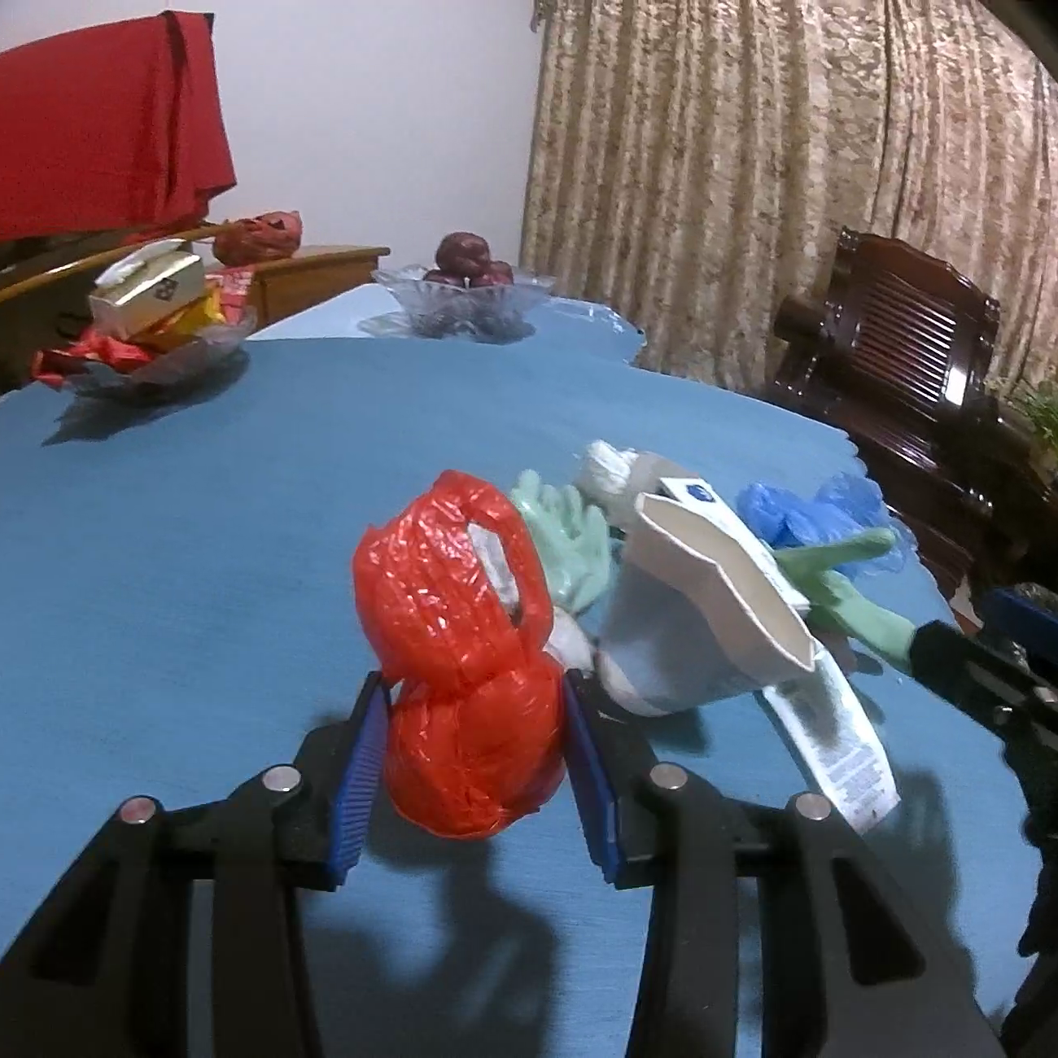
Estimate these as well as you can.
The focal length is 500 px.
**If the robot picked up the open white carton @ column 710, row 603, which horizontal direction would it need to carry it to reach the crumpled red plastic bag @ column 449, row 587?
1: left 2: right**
1

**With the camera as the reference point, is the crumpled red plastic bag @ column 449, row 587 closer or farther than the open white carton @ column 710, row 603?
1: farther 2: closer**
2

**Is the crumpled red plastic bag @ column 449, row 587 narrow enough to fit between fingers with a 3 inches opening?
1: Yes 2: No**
1

